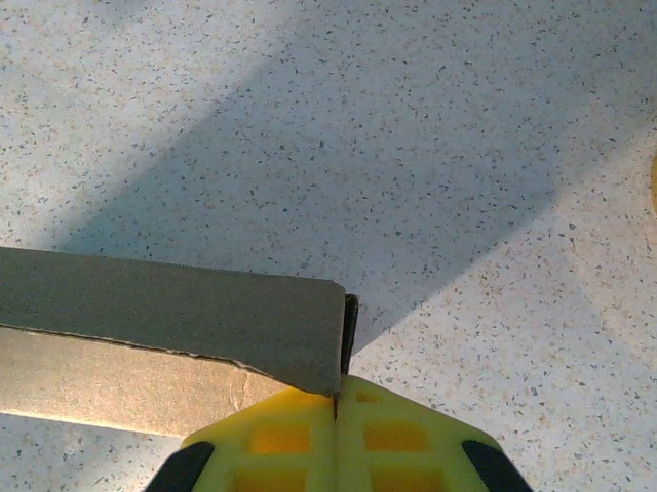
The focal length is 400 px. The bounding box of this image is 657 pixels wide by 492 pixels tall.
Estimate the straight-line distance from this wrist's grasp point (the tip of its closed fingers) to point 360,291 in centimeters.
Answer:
15.7

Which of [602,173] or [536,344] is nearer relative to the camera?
[536,344]

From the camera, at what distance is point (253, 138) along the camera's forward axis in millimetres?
275

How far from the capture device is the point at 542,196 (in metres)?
0.258

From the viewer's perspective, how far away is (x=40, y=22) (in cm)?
30.5

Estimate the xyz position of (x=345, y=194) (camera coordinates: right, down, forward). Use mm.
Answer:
(10, -37, 264)

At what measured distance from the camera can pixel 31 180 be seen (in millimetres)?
274

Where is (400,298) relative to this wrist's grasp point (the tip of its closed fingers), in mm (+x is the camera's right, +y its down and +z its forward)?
(42, -5, 154)

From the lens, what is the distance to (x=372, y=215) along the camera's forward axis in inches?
10.22

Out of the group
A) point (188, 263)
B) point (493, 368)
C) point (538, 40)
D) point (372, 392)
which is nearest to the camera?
point (372, 392)

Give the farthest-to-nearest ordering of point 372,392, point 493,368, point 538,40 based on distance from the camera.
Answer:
point 538,40 → point 493,368 → point 372,392

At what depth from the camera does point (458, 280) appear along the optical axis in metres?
0.248

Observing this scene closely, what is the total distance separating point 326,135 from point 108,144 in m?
0.153

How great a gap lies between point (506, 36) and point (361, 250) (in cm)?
19.2

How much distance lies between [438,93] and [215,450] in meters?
0.275

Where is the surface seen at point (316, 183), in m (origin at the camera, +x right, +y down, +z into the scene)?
(-0.009, -0.044, 0.266)

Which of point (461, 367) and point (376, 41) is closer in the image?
point (461, 367)

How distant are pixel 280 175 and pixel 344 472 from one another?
9.06 inches

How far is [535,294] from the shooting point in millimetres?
244

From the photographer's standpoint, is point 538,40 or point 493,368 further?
point 538,40

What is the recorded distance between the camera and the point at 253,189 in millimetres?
267

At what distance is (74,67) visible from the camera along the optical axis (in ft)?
0.966

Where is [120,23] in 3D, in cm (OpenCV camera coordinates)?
(-15.9, -17.3, 30.2)

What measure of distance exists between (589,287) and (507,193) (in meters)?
0.076

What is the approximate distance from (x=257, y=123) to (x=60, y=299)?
0.205 meters

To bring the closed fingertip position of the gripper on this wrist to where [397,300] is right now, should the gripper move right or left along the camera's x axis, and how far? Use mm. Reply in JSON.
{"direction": "right", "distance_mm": 40}

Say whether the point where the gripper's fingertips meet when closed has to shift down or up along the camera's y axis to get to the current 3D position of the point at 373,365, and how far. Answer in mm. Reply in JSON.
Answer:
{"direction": "down", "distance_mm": 34}
